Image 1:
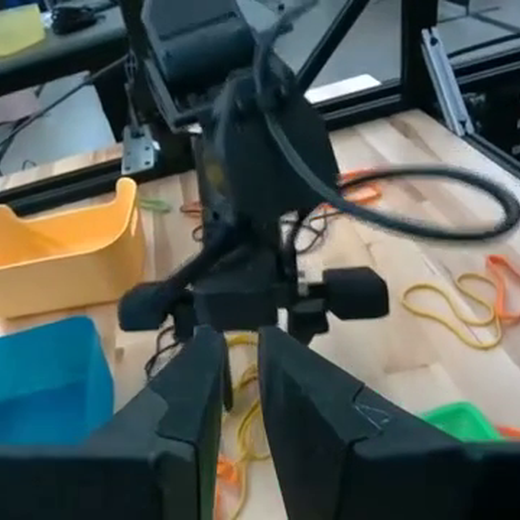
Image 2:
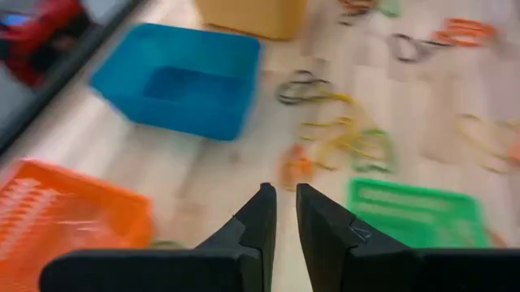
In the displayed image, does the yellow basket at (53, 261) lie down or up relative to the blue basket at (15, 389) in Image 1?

up

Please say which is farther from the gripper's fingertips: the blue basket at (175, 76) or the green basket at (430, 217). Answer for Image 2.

blue basket

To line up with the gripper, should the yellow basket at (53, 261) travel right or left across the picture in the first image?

right

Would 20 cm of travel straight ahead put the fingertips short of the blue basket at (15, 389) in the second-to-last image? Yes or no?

Yes.

